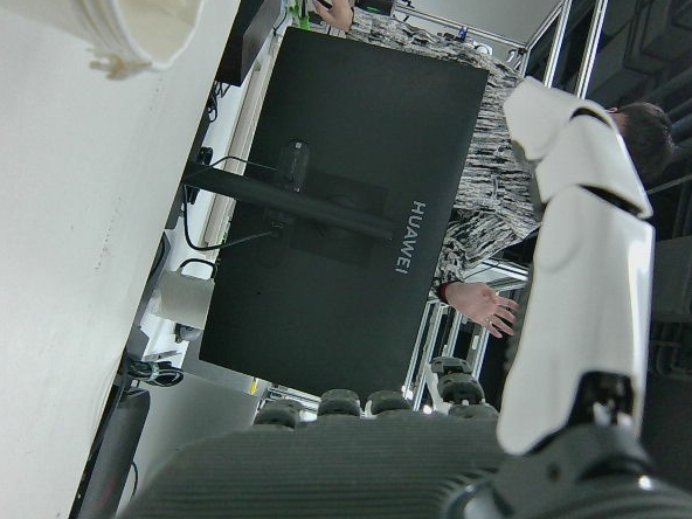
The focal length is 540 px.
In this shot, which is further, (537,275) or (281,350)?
(281,350)

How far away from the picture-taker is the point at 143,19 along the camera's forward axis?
0.20 metres

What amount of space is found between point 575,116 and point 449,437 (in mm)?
79

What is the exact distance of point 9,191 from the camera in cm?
31.3

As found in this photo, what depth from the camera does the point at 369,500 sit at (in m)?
0.11

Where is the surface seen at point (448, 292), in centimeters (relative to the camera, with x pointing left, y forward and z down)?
(-26.3, 139.4, 8.6)

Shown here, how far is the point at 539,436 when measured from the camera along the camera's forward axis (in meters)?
0.10

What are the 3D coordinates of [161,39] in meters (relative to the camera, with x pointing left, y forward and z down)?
(0.066, 0.196, -0.080)

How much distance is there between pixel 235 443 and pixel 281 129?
75.6 cm

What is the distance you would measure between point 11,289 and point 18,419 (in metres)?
0.12

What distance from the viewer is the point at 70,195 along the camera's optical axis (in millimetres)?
380

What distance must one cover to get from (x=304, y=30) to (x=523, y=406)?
828 mm

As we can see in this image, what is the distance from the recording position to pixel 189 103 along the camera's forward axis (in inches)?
22.11

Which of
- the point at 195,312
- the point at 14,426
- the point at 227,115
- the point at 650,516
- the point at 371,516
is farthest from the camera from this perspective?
the point at 227,115

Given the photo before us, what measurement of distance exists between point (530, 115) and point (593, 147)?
0.085 ft

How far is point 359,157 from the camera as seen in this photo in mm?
799

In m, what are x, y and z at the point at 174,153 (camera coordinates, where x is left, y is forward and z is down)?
(0.177, 0.561, -0.109)

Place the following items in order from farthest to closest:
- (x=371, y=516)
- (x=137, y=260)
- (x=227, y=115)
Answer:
(x=227, y=115) → (x=137, y=260) → (x=371, y=516)

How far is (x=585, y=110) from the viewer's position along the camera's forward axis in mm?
126

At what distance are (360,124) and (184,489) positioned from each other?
750 millimetres

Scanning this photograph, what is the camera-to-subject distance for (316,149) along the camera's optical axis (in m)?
0.81

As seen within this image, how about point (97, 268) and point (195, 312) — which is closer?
point (97, 268)

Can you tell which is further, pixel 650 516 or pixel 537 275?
pixel 537 275
